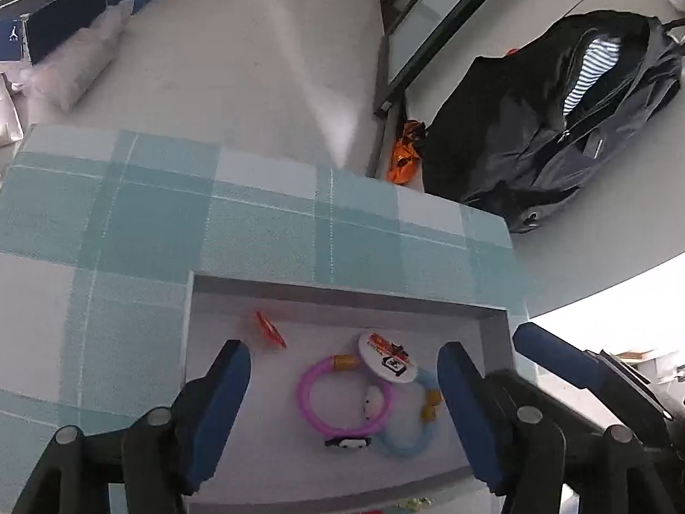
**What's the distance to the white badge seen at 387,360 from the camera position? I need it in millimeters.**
193

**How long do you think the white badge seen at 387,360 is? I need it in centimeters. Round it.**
4

